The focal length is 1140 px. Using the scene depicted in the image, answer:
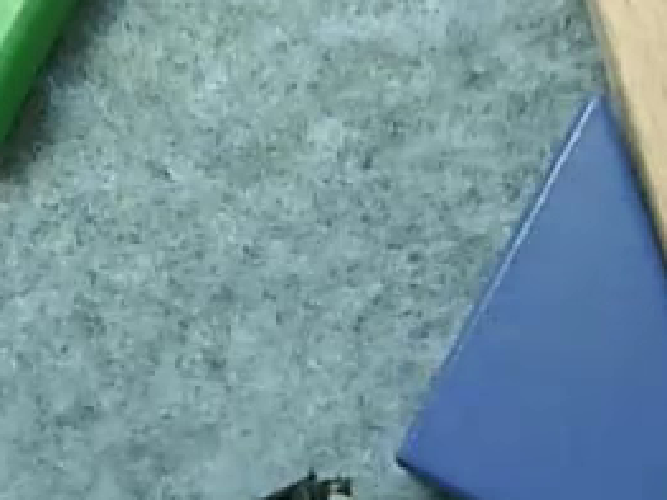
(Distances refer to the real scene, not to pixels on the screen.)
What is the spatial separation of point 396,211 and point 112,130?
0.037 metres

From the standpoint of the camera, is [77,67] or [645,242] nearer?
[645,242]

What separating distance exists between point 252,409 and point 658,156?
55 millimetres

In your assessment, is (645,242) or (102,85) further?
(102,85)

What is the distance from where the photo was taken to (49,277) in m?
0.143

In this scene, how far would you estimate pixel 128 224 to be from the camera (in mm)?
143

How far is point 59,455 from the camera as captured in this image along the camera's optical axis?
0.457ft

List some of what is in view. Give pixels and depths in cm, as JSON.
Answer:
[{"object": "square wooden tray", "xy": [655, 19], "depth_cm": 13.3}, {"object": "dark blue triangle", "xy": [599, 407], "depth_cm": 12.2}]

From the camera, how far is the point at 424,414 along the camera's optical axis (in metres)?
0.125

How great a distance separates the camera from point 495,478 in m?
0.123

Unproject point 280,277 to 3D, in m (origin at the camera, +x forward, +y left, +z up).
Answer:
(0.138, 0.006, -0.003)

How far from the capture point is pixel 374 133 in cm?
13.9

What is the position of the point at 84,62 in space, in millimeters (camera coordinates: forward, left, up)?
(147, 31, 23)

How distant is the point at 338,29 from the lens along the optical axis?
14.2cm

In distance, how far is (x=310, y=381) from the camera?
0.446 feet

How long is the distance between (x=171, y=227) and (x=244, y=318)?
0.048ft

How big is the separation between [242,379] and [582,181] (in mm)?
46
